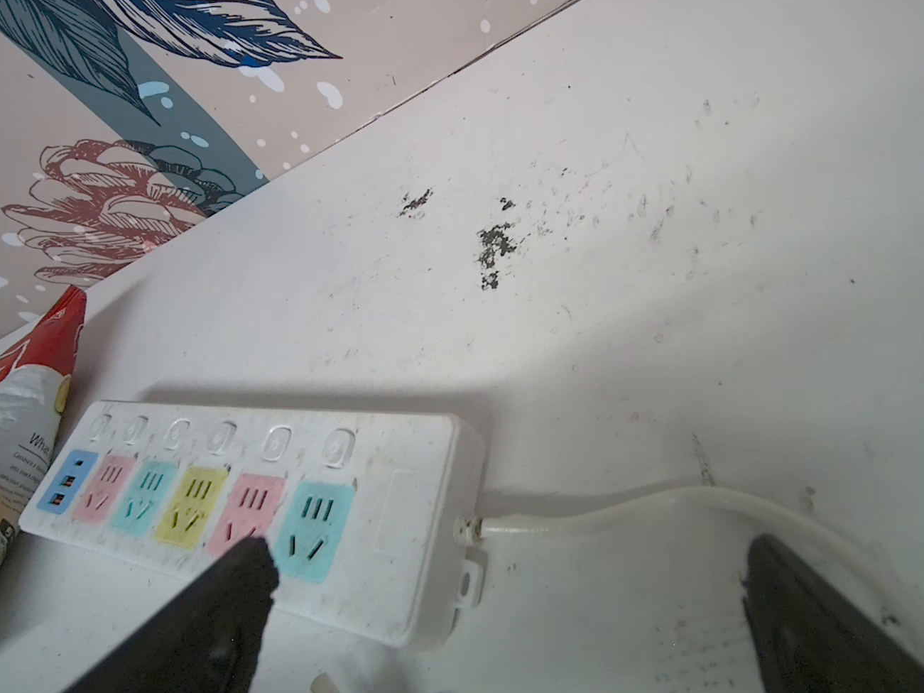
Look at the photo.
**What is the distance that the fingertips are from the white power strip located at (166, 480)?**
10 inches

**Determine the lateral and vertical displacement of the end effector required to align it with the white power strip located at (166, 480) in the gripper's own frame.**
left: 7 inches, then down: 5 inches

